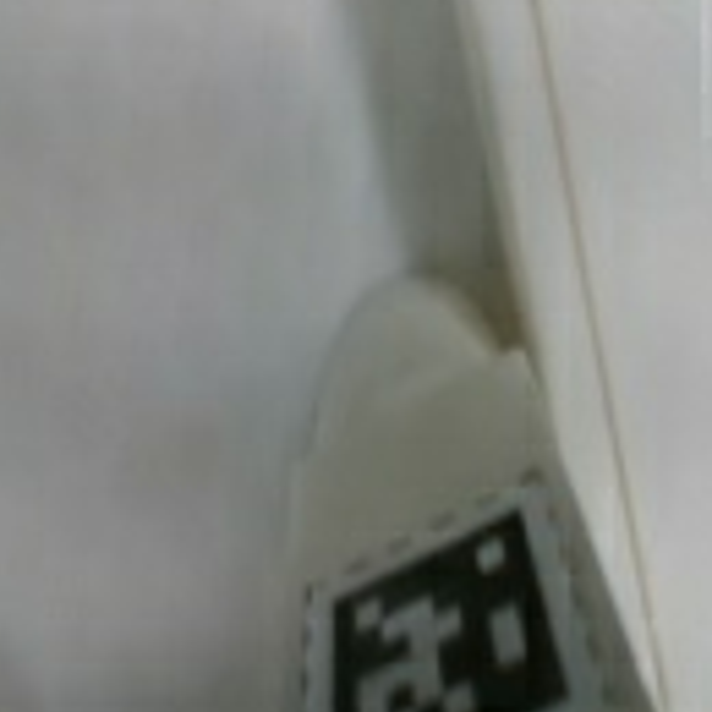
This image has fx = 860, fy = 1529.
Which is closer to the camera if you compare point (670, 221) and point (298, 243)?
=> point (670, 221)
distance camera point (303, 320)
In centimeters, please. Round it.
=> 14
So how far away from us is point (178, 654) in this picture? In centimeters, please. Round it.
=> 15
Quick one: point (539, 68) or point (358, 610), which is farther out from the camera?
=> point (539, 68)
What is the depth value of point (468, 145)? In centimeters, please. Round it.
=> 13
